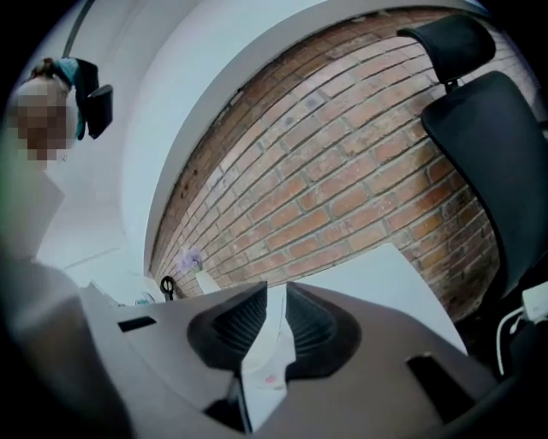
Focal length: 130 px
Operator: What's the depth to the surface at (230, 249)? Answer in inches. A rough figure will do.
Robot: 22in
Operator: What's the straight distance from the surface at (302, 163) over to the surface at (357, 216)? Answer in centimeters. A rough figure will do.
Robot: 22cm
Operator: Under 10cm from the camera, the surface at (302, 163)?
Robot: nope
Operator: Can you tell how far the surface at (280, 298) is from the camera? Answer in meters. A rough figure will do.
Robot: 0.40m
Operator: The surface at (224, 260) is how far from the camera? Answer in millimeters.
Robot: 597mm
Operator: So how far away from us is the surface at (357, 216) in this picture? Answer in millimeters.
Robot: 328mm
